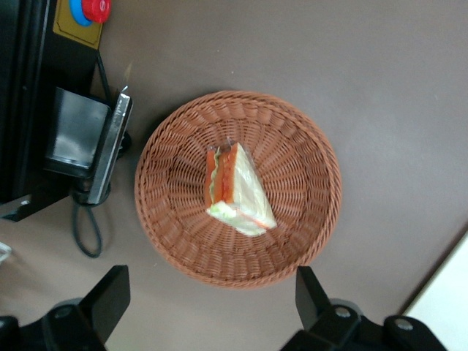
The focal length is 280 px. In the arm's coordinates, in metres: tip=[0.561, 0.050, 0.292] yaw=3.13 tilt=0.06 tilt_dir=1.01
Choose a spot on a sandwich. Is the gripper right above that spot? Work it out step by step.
Sandwich: at (238, 191)
Spot straight below the gripper: (229, 194)
Gap right in the picture ≈ 0.010 m
Gap up in the picture ≈ -0.001 m
Picture right, in the arm's axes = (cos(yaw), sin(yaw)) = (cos(3.13), sin(3.13)) = (-1.000, 0.012)
Picture up, in the arm's axes = (-sin(yaw), cos(yaw)) = (-0.012, -1.000)
Move = gap right × picture right + gap up × picture up = 0.010 × (-1.000, 0.012) + (-0.001) × (-0.012, -1.000) = (-0.010, 0.001) m
Goal = tip + move = (0.561, 0.050) + (-0.010, 0.001) = (0.551, 0.051) m
Distance to move = √((-0.010)² + 0.001²) = 0.010 m
Lined up (within 0.02 m)? 0.010 < 0.02, so yes
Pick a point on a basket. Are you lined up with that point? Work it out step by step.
Basket: at (182, 241)
Spot straight below the gripper: (229, 194)
Gap right in the picture ≈ -0.081 m
Gap up in the picture ≈ -0.107 m
Picture right, in the arm's axes = (cos(yaw), sin(yaw)) = (cos(3.13), sin(3.13)) = (-1.000, 0.012)
Picture up, in the arm's axes = (-sin(yaw), cos(yaw)) = (-0.012, -1.000)
Move = gap right × picture right + gap up × picture up = -0.081 × (-1.000, 0.012) + (-0.107) × (-0.012, -1.000) = (0.082, 0.106) m
Goal = tip + move = (0.561, 0.050) + (0.082, 0.106) = (0.643, 0.156) m
Distance to move = √(0.082² + 0.106²) = 0.134 m
Lined up (within 0.02 m)? 0.134 ≥ 0.02, so no
